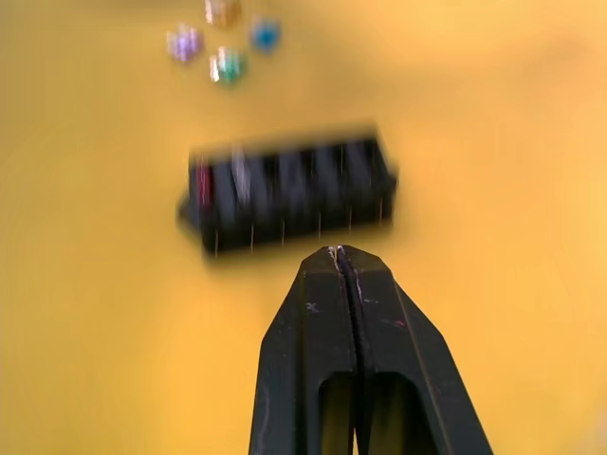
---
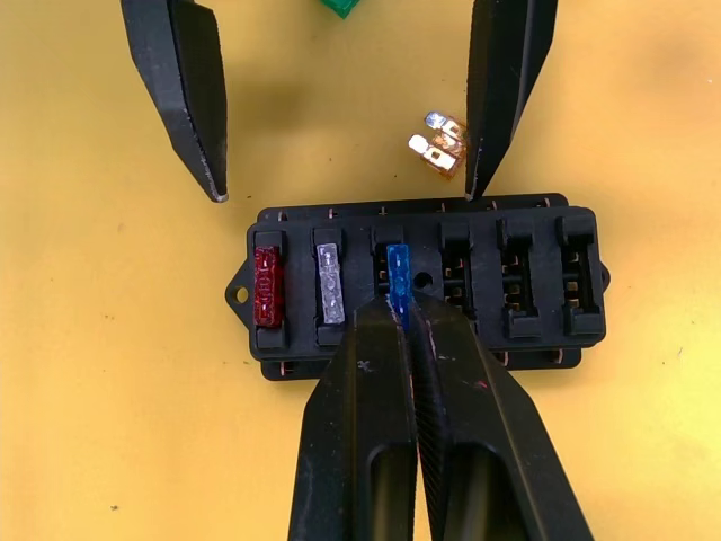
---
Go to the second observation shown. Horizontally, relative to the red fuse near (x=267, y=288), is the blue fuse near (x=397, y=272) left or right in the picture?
right
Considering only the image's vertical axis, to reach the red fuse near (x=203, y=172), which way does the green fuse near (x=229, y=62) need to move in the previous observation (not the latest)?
down
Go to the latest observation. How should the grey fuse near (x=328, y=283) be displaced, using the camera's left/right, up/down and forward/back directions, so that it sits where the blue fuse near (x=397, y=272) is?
right by 1.6 cm, then up by 0.3 cm, then back by 0.5 cm
